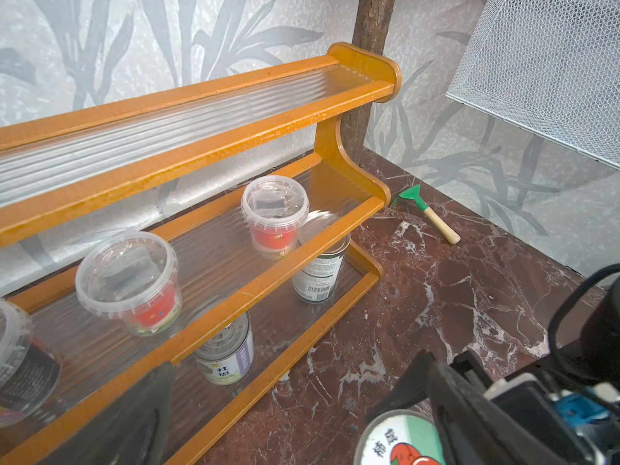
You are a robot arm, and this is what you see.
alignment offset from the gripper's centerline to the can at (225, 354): 7.9 cm left, then 15.2 cm down.
